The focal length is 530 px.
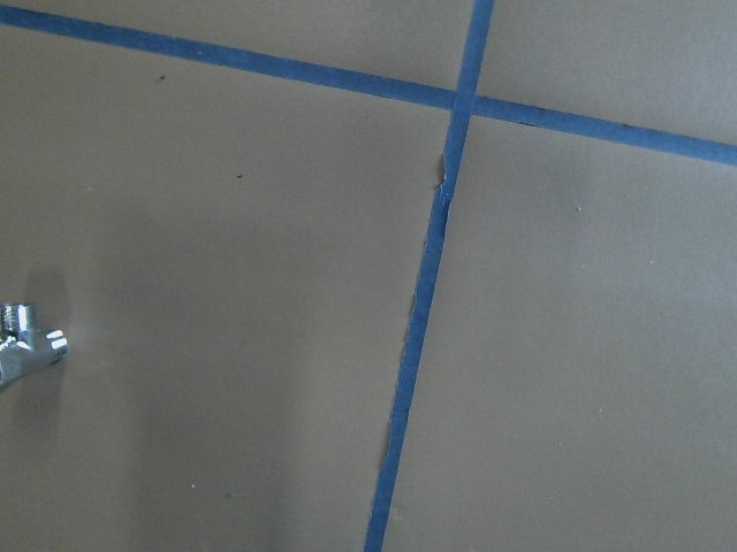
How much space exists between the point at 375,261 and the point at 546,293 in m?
0.096

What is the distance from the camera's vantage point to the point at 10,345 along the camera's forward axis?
25.3 centimetres

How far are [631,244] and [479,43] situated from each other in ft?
0.448

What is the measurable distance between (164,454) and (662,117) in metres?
0.330

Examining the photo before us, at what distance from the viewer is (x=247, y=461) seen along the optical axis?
0.299m

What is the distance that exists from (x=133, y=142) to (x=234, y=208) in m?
0.064

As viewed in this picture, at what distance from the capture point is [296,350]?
294mm

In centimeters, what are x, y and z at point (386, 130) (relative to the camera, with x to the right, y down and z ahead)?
(0.9, -7.7, 28.5)

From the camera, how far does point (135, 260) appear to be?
289 millimetres

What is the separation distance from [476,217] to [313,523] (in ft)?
0.640

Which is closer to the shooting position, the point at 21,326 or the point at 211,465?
the point at 21,326

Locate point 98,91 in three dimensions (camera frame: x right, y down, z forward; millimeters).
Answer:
(-144, -97, 281)

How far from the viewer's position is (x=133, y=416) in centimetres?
29.6

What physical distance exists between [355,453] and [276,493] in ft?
0.164

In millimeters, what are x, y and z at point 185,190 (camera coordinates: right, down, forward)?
(-99, -45, 286)

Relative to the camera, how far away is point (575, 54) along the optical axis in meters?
0.283

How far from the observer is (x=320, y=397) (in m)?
0.296

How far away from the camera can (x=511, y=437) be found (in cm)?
30.0

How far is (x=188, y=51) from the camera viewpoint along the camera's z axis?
28.0 cm

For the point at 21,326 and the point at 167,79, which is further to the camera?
the point at 167,79
